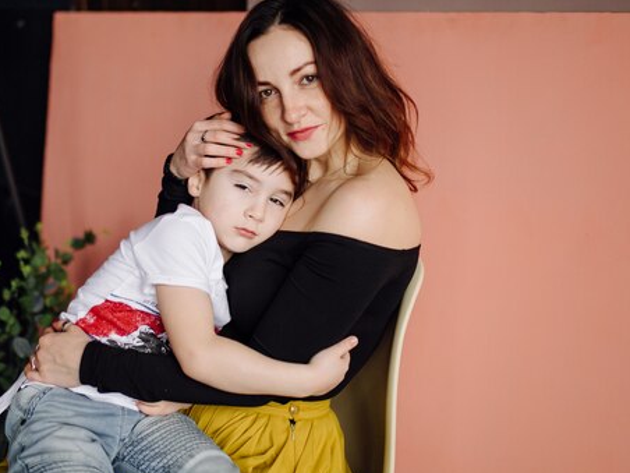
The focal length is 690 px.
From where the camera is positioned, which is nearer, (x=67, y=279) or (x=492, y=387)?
(x=492, y=387)

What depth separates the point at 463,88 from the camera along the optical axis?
195 centimetres

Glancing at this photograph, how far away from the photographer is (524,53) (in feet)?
6.17

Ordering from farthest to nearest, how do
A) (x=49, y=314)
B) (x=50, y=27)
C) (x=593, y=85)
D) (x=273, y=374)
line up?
1. (x=50, y=27)
2. (x=49, y=314)
3. (x=593, y=85)
4. (x=273, y=374)

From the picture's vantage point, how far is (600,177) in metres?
1.85

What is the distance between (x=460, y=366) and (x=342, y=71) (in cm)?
104

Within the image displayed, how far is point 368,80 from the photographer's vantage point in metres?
1.44

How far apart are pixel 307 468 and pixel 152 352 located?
1.26ft

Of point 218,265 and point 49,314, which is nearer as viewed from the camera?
point 218,265

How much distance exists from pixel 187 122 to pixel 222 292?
113 cm

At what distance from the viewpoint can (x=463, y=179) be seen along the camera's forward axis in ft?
6.49

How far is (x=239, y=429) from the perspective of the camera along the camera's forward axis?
1408 mm

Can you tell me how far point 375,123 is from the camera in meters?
1.47

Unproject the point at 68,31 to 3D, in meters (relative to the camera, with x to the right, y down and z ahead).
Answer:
(-0.92, -0.77, 2.51)

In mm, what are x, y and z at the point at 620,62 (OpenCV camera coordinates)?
(776, -444, 1794)

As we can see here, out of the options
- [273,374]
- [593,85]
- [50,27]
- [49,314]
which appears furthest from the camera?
[50,27]

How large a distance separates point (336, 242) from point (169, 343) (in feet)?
1.29

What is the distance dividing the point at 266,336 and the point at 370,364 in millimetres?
314

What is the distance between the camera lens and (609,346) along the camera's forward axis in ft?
6.22

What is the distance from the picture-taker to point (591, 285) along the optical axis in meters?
1.89

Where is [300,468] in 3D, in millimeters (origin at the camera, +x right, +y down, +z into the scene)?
(-30, 458, 1375)

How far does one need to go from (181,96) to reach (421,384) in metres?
1.23

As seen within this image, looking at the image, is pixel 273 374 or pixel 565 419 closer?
pixel 273 374
